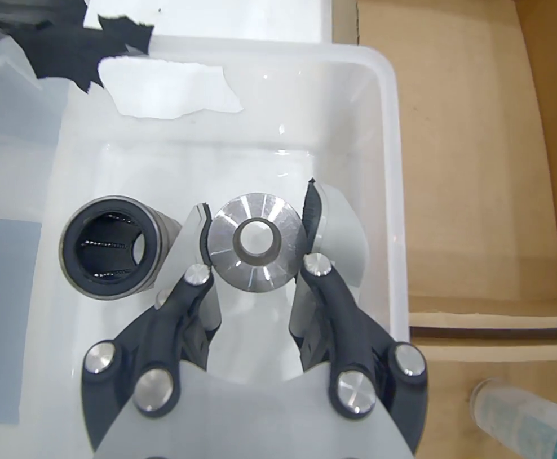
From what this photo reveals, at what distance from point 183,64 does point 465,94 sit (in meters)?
0.24

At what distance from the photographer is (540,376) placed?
0.691 ft

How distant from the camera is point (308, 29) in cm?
22.7

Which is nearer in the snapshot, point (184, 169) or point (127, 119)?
point (127, 119)

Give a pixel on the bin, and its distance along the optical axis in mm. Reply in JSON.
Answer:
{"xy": [378, 156], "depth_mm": 123}

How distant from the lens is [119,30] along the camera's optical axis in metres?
0.10

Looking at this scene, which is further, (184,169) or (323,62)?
(184,169)

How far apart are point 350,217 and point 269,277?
4.1 cm

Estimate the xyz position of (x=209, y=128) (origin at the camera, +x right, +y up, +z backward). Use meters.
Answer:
(-0.050, 0.071, -0.185)

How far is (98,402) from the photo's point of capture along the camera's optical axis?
62mm

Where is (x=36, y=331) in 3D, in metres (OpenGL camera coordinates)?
(-0.172, -0.073, -0.183)

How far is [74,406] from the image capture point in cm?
18.2

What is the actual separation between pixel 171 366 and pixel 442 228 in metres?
0.22

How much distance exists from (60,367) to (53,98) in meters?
0.18

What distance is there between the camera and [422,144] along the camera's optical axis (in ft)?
0.72

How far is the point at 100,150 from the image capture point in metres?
0.20

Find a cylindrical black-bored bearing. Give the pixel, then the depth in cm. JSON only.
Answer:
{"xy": [109, 246], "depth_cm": 14.8}

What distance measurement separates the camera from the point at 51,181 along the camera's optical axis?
0.19m

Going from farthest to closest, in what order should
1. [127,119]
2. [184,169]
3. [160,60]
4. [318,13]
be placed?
[318,13] → [184,169] → [127,119] → [160,60]
